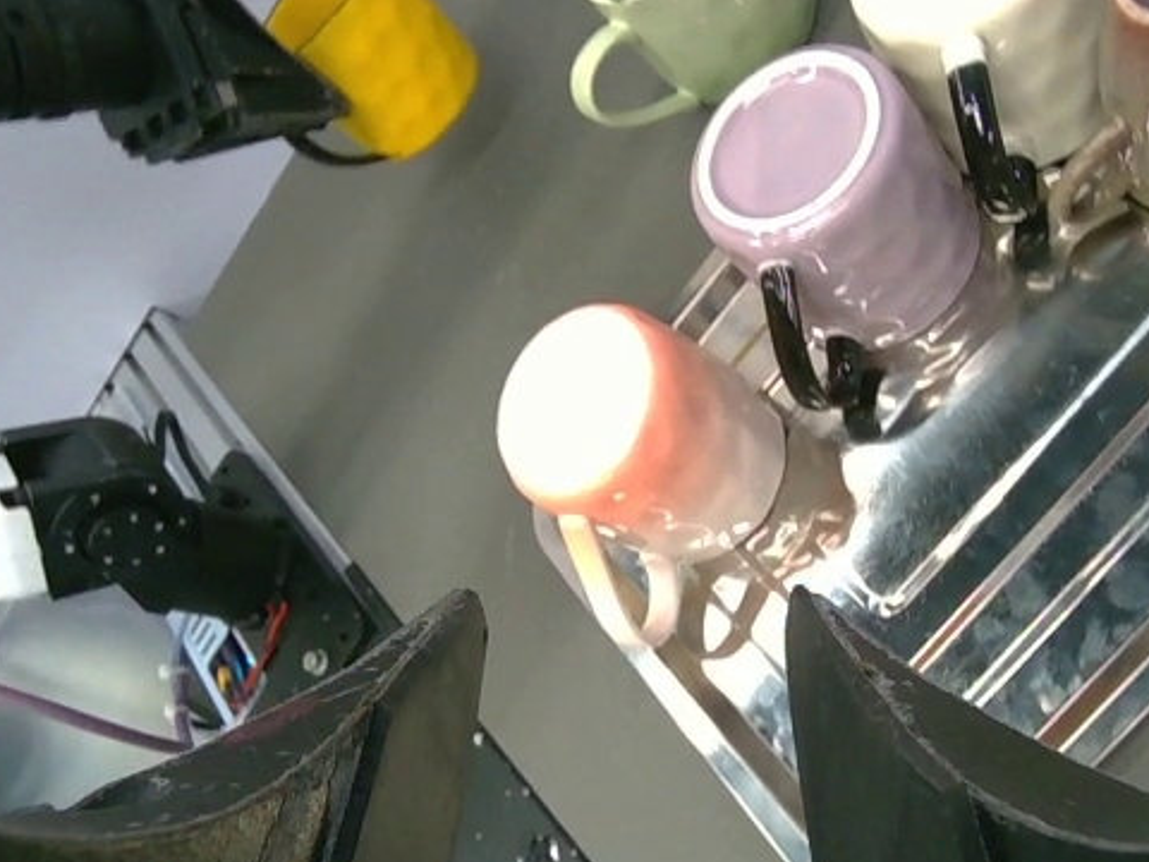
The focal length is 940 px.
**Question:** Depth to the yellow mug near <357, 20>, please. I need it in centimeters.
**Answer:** 45.2 cm or so.

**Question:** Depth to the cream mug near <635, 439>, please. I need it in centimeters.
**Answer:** 32.6 cm or so.

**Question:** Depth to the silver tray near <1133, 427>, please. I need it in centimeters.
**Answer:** 32.2 cm or so.

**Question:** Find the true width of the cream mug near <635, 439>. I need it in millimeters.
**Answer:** The cream mug near <635, 439>: about 114 mm.

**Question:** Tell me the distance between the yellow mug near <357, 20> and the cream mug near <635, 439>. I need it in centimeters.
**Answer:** It's about 28.2 cm.

